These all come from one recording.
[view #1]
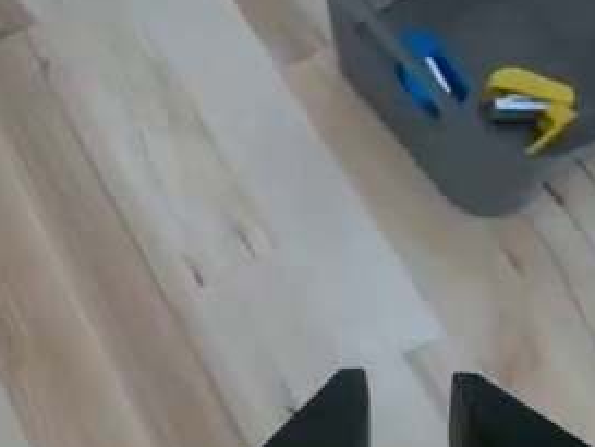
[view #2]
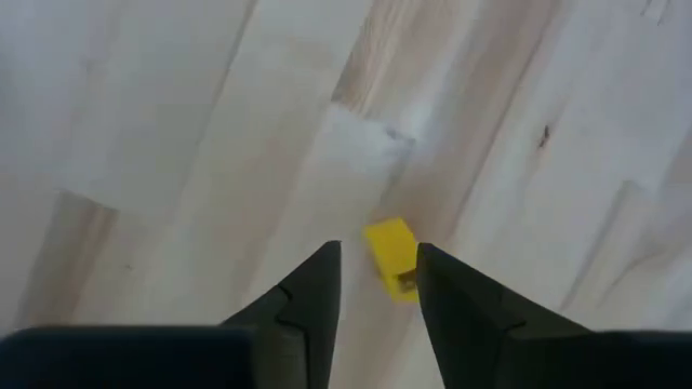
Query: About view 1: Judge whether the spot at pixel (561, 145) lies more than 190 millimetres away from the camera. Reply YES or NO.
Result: YES
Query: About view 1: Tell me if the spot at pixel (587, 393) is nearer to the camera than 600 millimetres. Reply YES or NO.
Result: YES
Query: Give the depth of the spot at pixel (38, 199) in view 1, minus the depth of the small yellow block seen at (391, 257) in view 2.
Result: 189 millimetres
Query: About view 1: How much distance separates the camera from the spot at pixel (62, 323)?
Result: 314 millimetres
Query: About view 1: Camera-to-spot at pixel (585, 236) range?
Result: 319 millimetres
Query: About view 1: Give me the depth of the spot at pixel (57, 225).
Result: 330 millimetres
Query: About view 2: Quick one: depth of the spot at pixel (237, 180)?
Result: 155 millimetres
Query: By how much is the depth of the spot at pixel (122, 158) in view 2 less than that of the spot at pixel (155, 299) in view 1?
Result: 169 millimetres
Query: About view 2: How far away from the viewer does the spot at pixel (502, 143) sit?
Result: 169 millimetres
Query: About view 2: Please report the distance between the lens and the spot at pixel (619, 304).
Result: 193 millimetres
